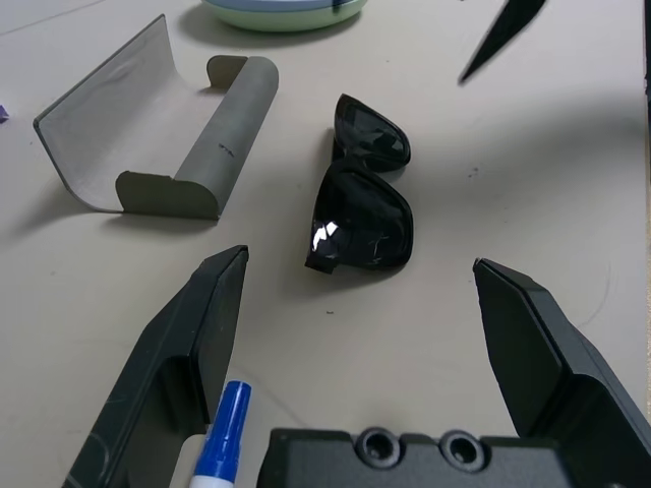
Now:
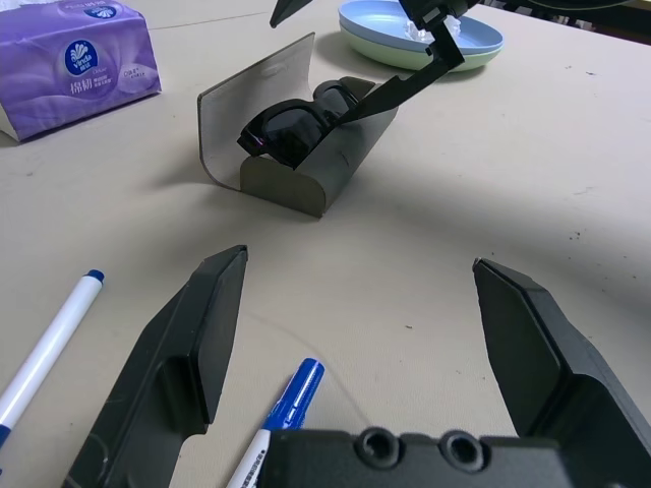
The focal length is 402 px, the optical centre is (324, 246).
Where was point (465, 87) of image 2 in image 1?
[343, 40]
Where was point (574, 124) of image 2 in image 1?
[454, 56]
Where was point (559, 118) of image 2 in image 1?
[440, 53]
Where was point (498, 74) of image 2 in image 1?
[375, 18]
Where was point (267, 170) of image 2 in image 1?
[144, 184]
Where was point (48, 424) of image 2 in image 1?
out of view
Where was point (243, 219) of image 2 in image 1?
[134, 243]
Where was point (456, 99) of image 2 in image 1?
[336, 54]
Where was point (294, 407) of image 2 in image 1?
[225, 439]
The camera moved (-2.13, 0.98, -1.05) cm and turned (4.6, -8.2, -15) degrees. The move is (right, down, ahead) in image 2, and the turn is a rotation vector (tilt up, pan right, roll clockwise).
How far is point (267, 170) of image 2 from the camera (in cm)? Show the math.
Same point in image 1: (144, 184)
Lens distortion: small
With the camera's turn undone = (144, 184) rotated by (-4.6, 8.2, 15) degrees = (227, 184)
Parallax in x = 227 - 267 = -40 px
Pixels from centre = 227 - 324 = -97 px
Depth = (focal length * move right - pixels from centre * move ahead) / parallax = (402 * (-2.13) - (-97) * (-1.05)) / (-40) = (-856.26 - 101.85) / (-40) = -958.11 / (-40) = 24.0 cm
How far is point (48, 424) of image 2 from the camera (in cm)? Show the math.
Same point in image 1: out of view, so can't triangulate
Depth ≈ 14.2 cm
